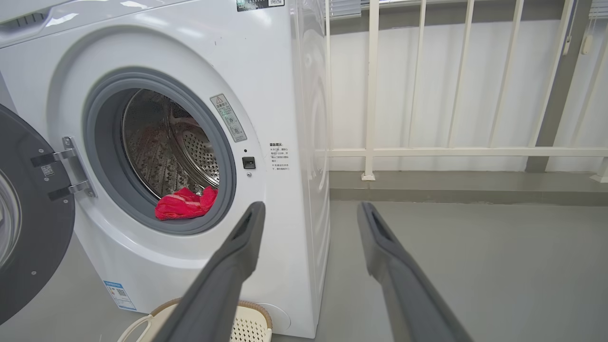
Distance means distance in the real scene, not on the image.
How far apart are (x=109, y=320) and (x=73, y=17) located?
0.758m

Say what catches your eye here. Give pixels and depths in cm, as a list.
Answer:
- white railing (451, 152): 108.7 cm

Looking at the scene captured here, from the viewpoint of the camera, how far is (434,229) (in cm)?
90.2

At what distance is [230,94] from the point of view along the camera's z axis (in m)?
0.371

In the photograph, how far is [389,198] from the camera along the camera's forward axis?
1.118m

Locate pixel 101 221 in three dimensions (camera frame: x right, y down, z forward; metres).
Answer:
(-0.469, 0.121, 0.530)

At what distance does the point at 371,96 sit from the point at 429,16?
390mm

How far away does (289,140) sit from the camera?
0.368 m

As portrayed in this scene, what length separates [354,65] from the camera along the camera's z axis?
41.89 inches

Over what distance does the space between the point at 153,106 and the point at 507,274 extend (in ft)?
3.822

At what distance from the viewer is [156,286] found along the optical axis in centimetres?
56.2

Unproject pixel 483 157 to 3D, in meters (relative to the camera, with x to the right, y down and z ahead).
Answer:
(0.910, -0.058, 1.145)

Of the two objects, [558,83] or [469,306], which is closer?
[469,306]

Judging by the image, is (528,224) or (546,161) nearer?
(528,224)

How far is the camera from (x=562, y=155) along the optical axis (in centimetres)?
92.4

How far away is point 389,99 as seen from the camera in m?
1.102

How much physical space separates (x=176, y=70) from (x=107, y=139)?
10.25 inches

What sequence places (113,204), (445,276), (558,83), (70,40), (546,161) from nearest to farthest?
1. (70,40)
2. (113,204)
3. (445,276)
4. (558,83)
5. (546,161)
